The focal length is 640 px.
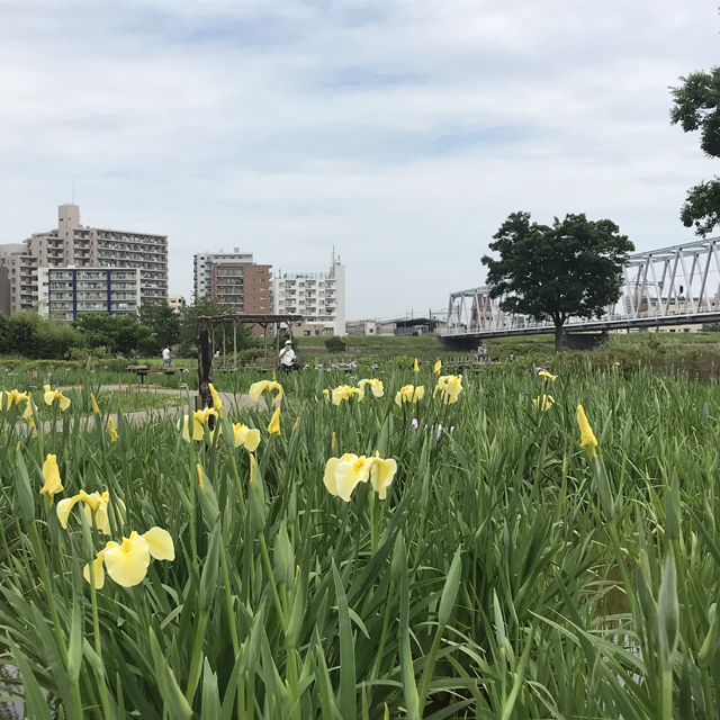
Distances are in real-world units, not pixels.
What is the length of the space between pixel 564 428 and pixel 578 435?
0.79 ft

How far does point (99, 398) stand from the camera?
228 inches

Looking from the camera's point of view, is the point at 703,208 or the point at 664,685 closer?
the point at 664,685

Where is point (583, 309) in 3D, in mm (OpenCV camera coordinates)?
(13403, -3005, 38531)

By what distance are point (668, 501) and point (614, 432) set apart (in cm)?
277

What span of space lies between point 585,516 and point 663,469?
56 centimetres

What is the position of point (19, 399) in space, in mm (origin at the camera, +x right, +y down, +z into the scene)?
(-1465, 172, 2764)

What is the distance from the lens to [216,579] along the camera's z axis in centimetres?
100

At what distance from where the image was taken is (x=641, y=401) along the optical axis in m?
4.57

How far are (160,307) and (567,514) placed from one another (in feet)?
216

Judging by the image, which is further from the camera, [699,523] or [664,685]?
[699,523]

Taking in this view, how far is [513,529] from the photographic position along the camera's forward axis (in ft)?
5.83

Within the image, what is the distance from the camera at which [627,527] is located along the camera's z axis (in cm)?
242

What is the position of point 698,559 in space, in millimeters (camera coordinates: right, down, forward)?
(1039, 614, 1973)

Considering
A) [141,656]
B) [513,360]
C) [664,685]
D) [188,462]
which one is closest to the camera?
[664,685]

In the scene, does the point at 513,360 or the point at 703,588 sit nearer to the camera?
the point at 703,588

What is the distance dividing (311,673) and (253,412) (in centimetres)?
287

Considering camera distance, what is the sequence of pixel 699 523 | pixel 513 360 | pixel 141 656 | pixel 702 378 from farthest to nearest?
pixel 513 360
pixel 702 378
pixel 141 656
pixel 699 523

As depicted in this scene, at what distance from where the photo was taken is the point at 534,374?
19.5ft

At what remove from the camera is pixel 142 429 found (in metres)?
3.61

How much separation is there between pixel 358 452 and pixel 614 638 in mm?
1197

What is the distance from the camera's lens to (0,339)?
33.8 m

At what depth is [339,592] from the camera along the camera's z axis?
3.26ft
